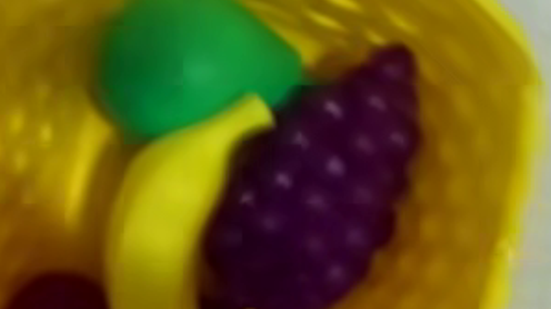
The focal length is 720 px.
(1) Estimate depth: the banana. Use cm. Number only. If something is missing from the image, reply 'not visible'.
Solution: 24.5
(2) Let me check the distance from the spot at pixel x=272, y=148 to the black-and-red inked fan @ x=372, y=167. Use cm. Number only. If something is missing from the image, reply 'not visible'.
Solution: not visible
(3) Find a green pear and give the pixel. If something is missing from the image, reply 'not visible'.
Solution: x=183, y=50
